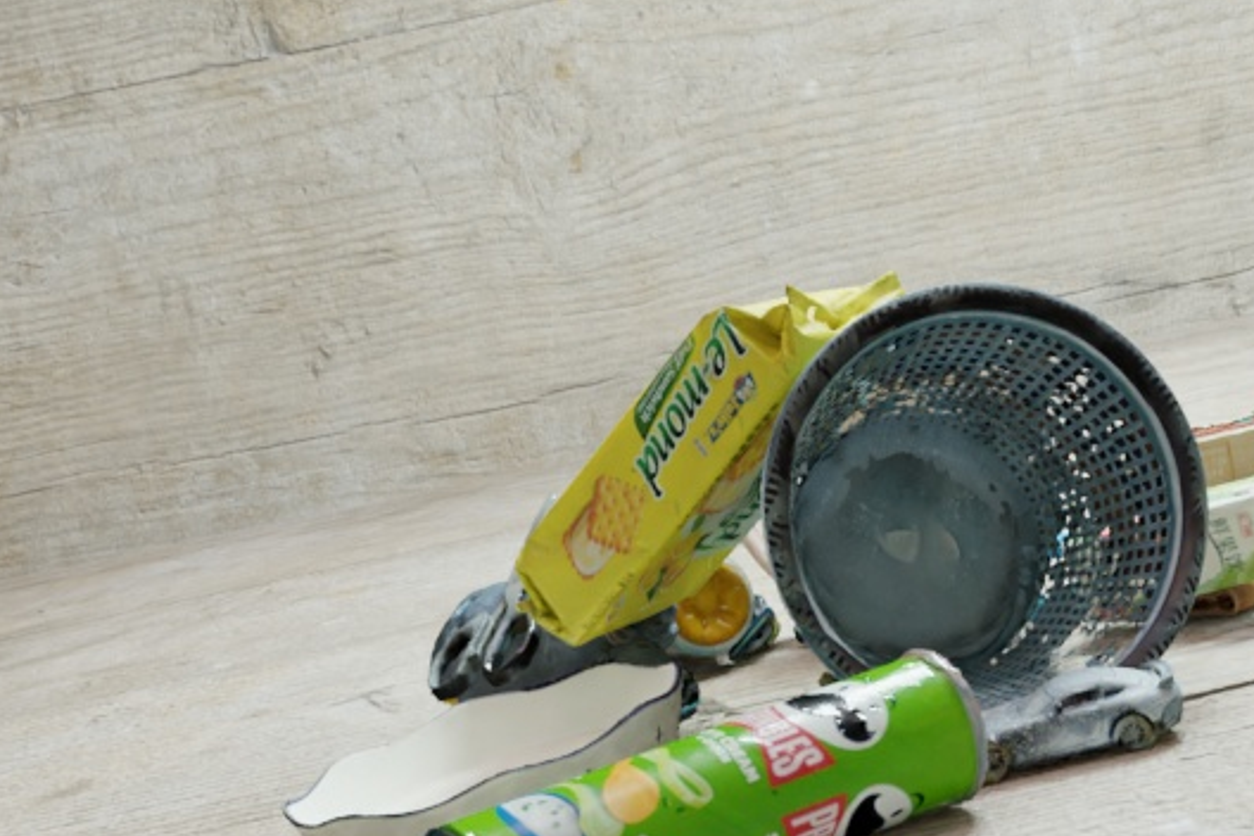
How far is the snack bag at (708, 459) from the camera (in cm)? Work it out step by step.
Opposite edges: (848, 287), (564, 642)
Actual size ~ 24.7 cm
Size in pixels = sqrt((848 - 564)**2 + (642 - 287)**2) = 455 px
Focal length ~ 2180 px
Depth = focal length * actual size / size in pixels = 2180 * 24.7 / 455 = 118.3 cm
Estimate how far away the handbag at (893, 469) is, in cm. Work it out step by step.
Opposite edges: (967, 312), (967, 626)
Actual size ~ 20.2 cm
Size in pixels = 626 - 312 = 314 px
Depth = focal length * actual size / size in pixels = 2180 * 20.2 / 314 = 140.2 cm
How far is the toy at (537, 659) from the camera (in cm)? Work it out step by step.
Opposite edges: (430, 652), (670, 613)
Actual size ~ 14.7 cm
Size in pixels = sqrt((670 - 430)**2 + (652 - 613)**2) = 243 px
Depth = focal length * actual size / size in pixels = 2180 * 14.7 / 243 = 131.9 cm
